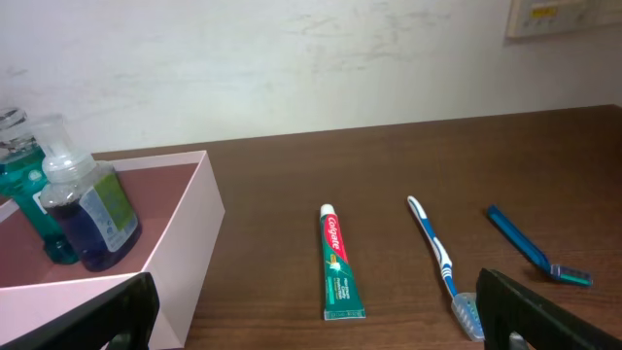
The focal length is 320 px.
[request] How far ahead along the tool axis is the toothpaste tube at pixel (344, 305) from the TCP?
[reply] 12.6 centimeters
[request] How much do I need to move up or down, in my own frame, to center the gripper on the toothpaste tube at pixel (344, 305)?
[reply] 14.3 centimeters down
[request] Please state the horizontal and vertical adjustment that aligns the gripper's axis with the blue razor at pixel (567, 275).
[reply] 22.3 centimeters to the right and 12.1 centimeters down
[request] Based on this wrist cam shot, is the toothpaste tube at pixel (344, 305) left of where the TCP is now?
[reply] No
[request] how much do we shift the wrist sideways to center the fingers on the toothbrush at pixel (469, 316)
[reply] 4.5 centimeters to the right
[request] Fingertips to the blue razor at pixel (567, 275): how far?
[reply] 29.0 centimeters
